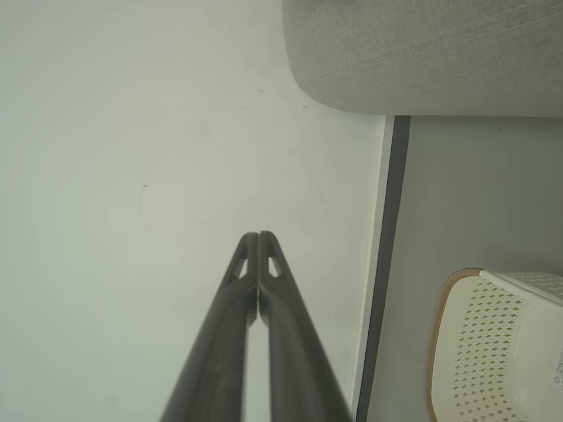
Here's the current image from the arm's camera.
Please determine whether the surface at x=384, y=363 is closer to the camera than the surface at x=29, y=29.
no
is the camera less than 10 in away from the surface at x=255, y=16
no
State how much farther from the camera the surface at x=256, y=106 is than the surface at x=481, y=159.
3.6 in
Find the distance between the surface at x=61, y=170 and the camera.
22.1 in
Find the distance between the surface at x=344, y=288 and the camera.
31.1 in
